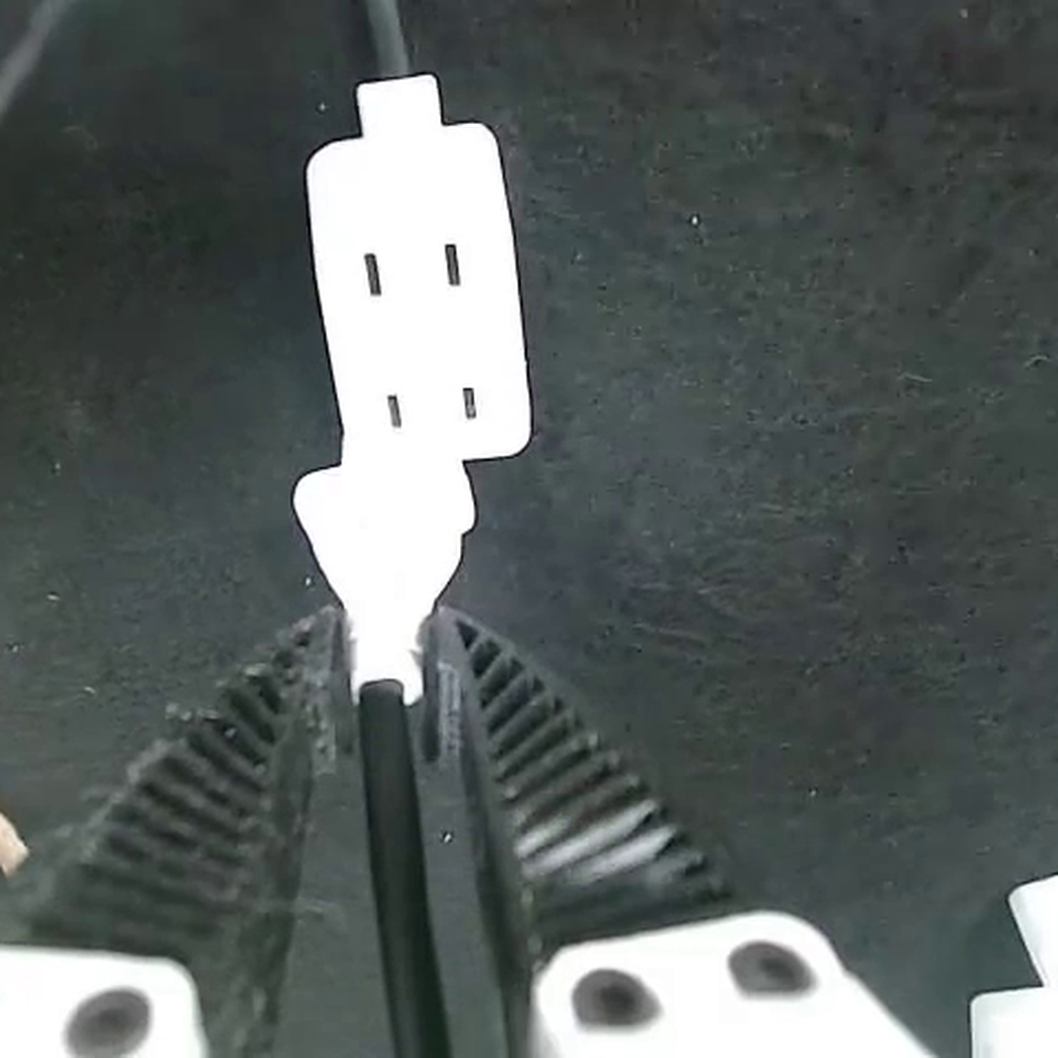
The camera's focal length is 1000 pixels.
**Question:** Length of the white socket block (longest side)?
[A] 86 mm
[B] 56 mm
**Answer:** [B] 56 mm

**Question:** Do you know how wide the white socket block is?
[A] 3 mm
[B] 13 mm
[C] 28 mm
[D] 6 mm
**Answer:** [C] 28 mm

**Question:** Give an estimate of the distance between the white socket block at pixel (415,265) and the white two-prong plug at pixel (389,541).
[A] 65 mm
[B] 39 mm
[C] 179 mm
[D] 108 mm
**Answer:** [B] 39 mm

